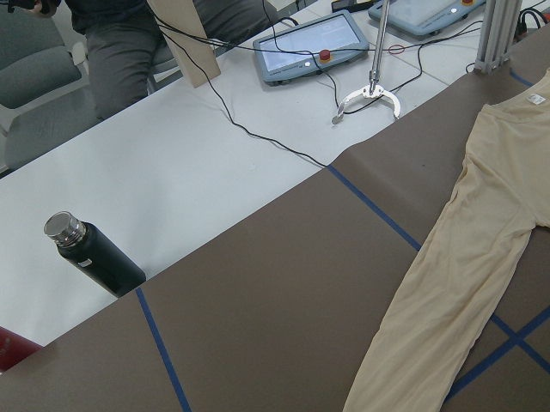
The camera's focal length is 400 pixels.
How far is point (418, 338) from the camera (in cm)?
52.4
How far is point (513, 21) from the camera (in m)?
0.71
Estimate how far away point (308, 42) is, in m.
1.12
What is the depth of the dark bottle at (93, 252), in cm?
64.4
